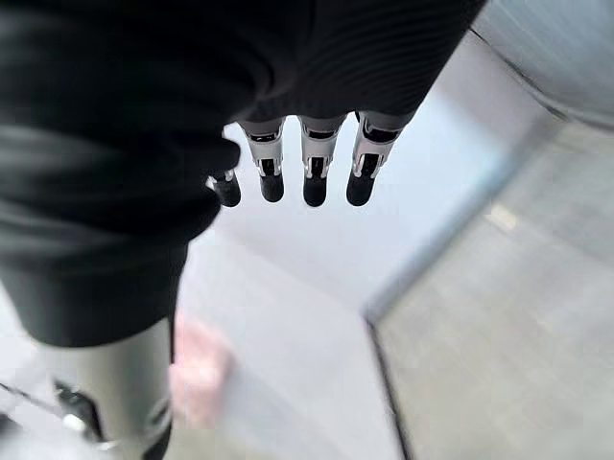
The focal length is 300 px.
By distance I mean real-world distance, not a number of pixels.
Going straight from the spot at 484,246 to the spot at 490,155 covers 333 mm.
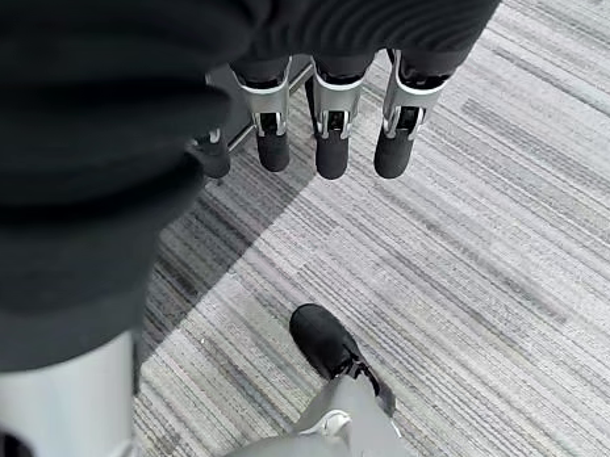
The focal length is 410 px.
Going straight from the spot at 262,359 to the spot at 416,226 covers 298 mm.
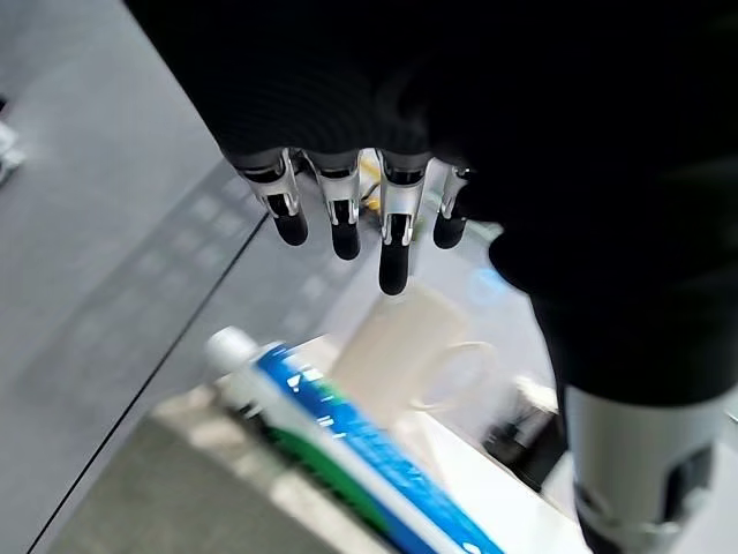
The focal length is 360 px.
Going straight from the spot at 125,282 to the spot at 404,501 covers 633 mm.
